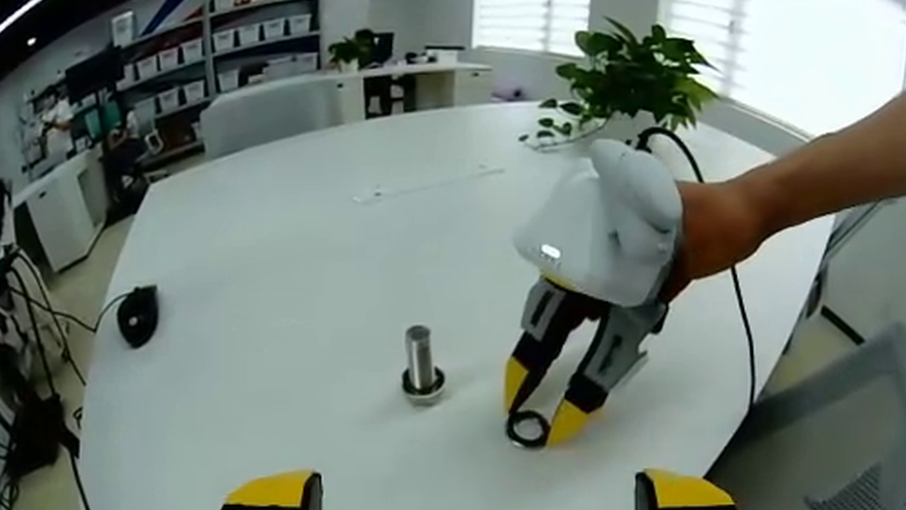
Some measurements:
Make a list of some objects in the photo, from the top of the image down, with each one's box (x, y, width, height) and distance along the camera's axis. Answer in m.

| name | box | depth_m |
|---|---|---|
| green potted plant | [519, 18, 198, 127] | 0.732 |
| white storage bin | [261, 18, 24, 22] | 2.933 |
| white storage bin | [182, 38, 21, 26] | 2.543 |
| white storage bin | [218, 69, 22, 24] | 2.979 |

